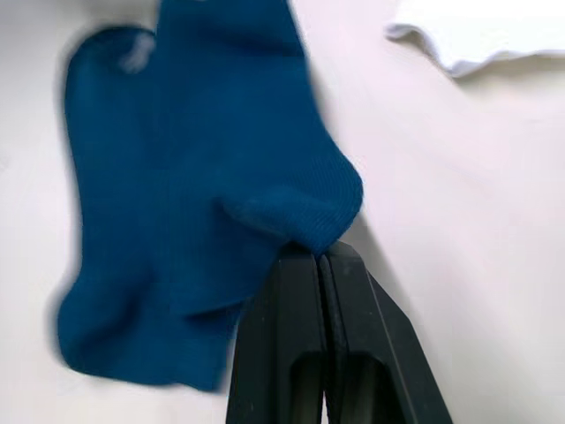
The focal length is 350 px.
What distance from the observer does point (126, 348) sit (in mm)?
136

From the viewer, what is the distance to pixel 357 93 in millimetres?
179

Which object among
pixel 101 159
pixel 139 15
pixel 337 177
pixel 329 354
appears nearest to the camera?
pixel 329 354

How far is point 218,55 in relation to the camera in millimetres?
182

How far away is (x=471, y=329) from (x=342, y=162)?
84 mm

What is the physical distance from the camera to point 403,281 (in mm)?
141

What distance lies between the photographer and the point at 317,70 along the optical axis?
0.187 m

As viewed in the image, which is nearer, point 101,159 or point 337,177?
point 337,177

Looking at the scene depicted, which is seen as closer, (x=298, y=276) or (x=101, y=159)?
(x=298, y=276)

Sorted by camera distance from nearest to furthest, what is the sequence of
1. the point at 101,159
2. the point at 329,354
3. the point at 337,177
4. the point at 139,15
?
1. the point at 329,354
2. the point at 337,177
3. the point at 101,159
4. the point at 139,15

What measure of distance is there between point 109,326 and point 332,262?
0.105m

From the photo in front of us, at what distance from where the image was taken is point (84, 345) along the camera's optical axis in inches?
5.17

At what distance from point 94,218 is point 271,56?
12.0cm

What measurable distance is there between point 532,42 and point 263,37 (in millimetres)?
134

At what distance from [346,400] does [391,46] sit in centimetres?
18.6

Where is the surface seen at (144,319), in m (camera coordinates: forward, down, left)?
(0.139, 0.044, 0.056)

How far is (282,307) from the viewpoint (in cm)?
6.4

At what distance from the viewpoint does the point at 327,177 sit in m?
0.108

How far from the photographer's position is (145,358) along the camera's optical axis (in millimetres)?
135

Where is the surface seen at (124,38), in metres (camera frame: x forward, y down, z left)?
(0.209, -0.106, 0.097)

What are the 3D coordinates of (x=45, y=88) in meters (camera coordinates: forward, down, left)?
(0.203, -0.073, 0.141)

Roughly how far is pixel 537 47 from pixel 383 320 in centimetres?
17.8

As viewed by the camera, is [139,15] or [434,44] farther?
[139,15]
